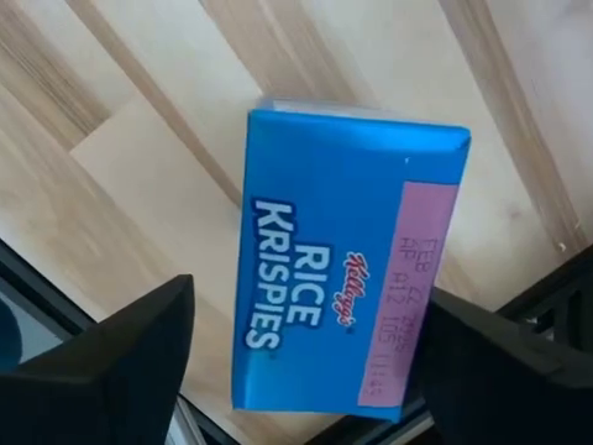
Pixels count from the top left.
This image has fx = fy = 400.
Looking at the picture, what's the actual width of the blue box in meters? 0.038 m
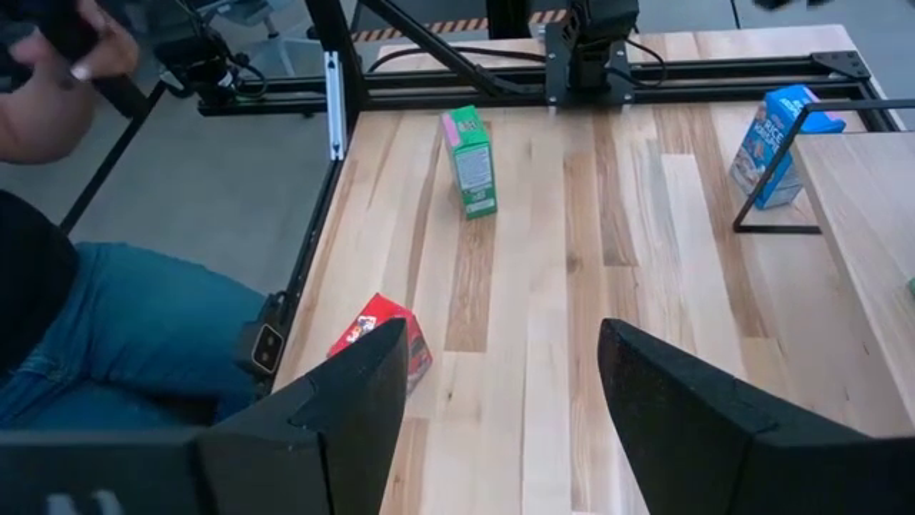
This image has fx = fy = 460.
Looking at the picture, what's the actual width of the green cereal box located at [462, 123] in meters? 0.046 m
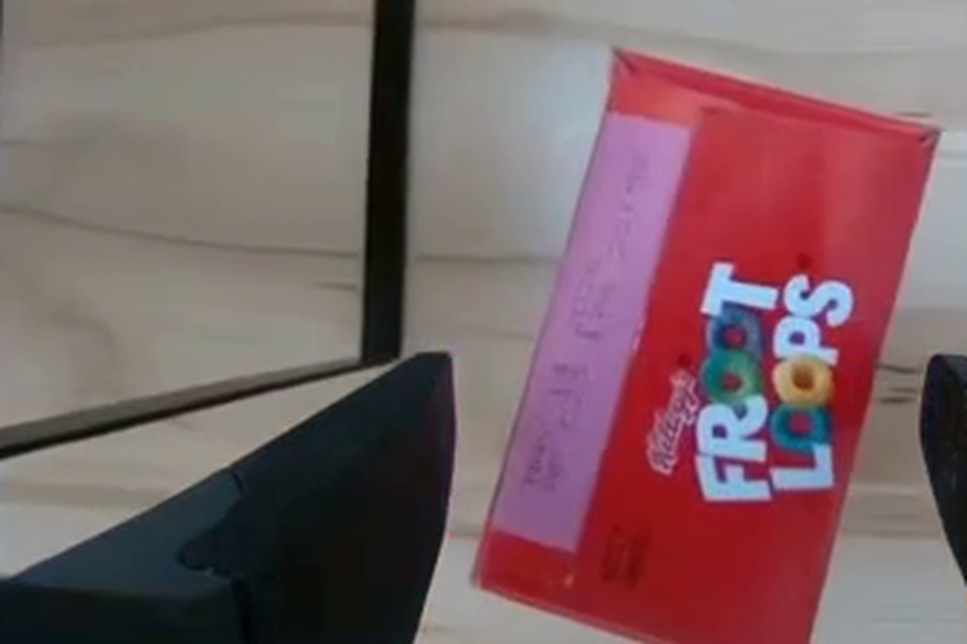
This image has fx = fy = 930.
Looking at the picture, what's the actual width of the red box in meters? 0.039 m
